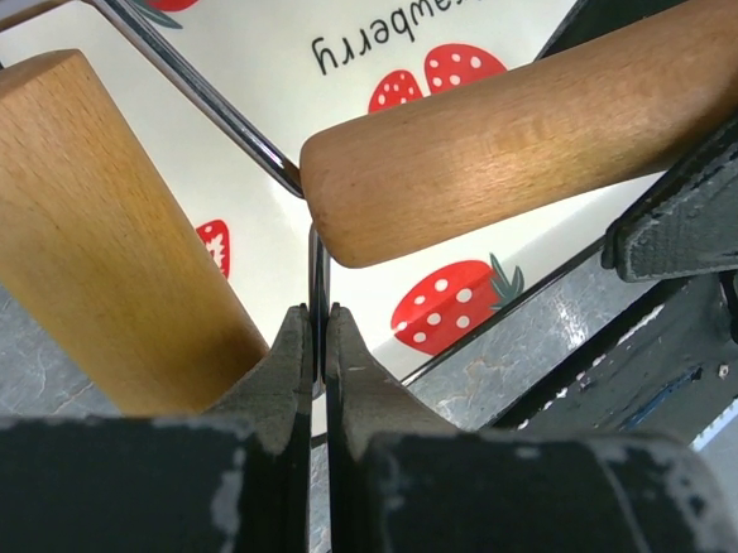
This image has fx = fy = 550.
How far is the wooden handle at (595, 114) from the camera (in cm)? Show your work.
True span ≈ 2.6 cm
Endpoints: (571, 48), (620, 180)
Span in the image = √((620 − 571)² + (180 − 48)²) = 141 px
Depth = focal length × true span ÷ span in the image = 550 × 2.6 ÷ 141 = 10.1 cm
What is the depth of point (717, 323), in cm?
38.5
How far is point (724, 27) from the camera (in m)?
0.091
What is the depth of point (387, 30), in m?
0.262
